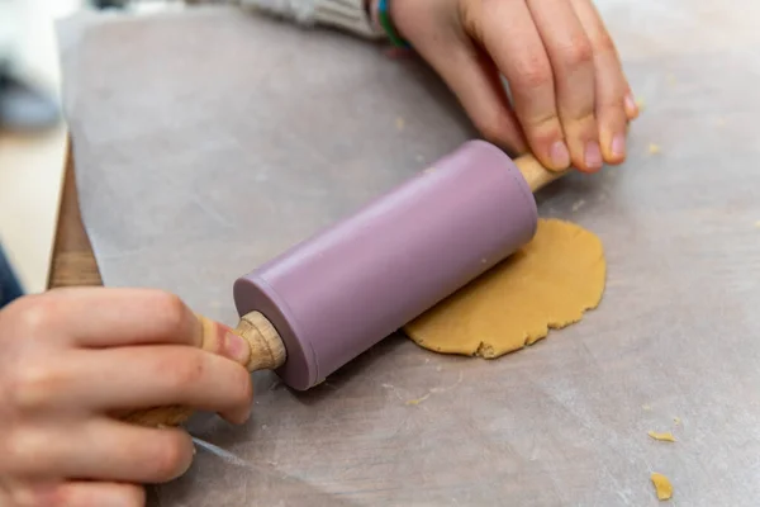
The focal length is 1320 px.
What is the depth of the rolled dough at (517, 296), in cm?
45.1
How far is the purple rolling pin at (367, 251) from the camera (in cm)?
42.5
